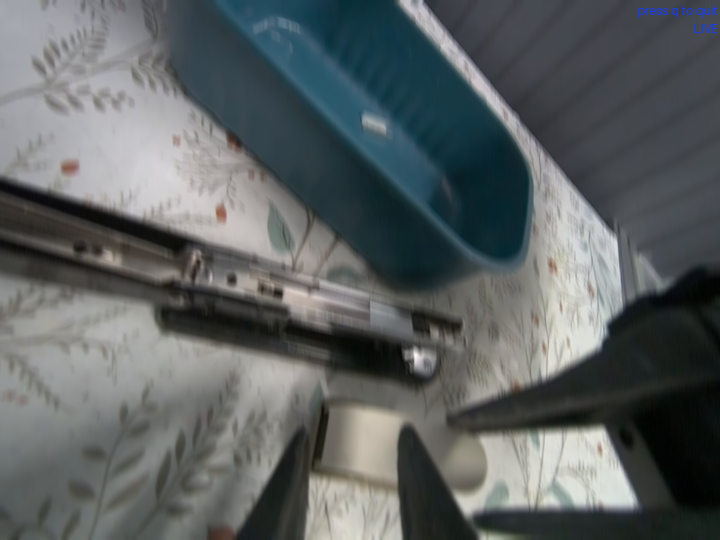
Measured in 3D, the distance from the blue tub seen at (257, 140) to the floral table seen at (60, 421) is 138 mm.
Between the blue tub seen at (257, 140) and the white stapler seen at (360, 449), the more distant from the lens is the blue tub.
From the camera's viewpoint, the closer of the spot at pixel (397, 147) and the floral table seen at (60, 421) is the floral table seen at (60, 421).
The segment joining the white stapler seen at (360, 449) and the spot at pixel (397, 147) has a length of 229 mm.
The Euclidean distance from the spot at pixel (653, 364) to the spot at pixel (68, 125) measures 241 mm.
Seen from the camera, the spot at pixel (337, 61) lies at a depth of 261 mm.
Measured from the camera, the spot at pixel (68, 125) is 134 mm away.
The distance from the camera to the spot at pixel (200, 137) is 169 mm.
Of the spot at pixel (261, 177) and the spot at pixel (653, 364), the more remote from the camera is the spot at pixel (261, 177).
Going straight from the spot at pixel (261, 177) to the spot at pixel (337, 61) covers 146 mm.
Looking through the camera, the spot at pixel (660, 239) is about 550 mm away.
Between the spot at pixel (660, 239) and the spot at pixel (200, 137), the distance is 730 mm.
